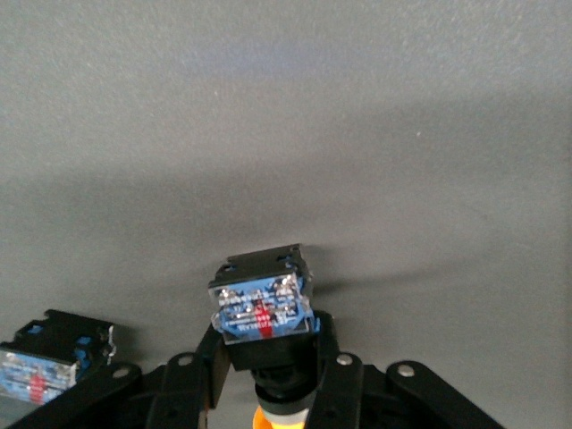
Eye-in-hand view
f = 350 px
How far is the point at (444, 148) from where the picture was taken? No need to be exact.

13 cm

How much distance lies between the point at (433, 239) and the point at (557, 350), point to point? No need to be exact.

8 cm

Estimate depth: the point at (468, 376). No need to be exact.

16 cm

